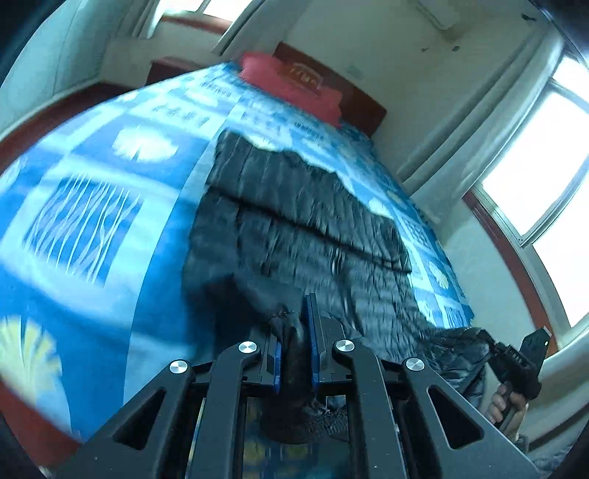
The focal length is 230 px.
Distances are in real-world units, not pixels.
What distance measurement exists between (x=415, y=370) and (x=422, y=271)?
72.0cm

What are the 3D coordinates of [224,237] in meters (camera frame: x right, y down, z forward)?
(-0.093, -0.010, 0.281)

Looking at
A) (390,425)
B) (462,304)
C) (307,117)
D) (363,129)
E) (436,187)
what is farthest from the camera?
(363,129)

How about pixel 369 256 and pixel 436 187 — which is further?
pixel 436 187

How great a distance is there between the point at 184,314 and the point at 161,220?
0.136m

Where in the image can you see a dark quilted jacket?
(295, 221)

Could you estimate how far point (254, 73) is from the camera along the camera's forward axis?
1173 millimetres

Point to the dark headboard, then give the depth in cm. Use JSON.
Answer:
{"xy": [353, 100], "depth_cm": 163.4}

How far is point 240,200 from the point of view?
1.099ft

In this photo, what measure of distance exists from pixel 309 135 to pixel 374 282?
2.562 feet

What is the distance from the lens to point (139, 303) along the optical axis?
0.190 metres

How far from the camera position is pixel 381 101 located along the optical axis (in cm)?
166.6

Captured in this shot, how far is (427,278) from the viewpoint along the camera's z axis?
65.5cm

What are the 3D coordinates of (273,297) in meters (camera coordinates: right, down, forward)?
(-0.012, 0.027, 0.114)

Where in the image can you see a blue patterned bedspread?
[92,221]

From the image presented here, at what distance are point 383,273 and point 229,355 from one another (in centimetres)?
44.6

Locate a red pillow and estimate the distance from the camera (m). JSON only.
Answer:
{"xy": [291, 85], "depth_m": 1.258}

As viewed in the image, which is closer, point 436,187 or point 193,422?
point 193,422

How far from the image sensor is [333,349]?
3.06 inches

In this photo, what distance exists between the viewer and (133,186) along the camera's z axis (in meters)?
0.265

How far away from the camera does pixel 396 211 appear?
911 mm
